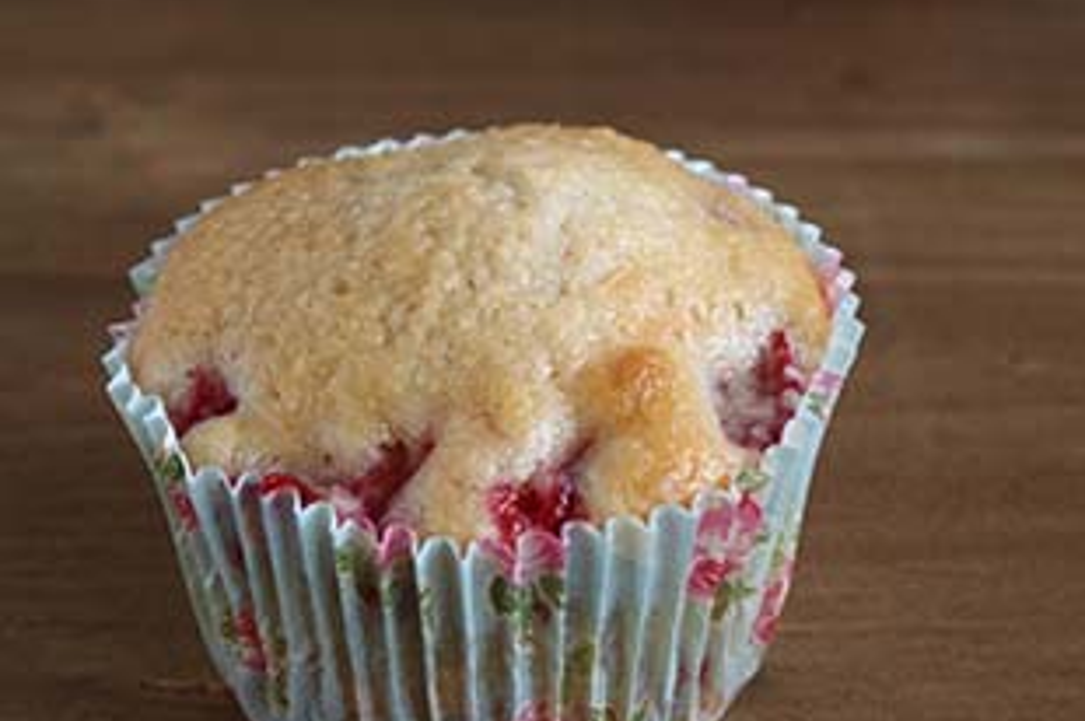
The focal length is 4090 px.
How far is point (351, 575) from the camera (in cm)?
38.4
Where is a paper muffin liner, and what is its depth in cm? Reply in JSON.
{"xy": [491, 610], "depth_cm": 38.4}
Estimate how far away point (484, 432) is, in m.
0.385
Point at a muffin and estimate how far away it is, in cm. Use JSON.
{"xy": [484, 449], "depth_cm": 38.4}
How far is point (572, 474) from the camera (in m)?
0.387
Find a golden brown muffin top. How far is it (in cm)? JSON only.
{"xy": [481, 323], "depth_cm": 39.2}
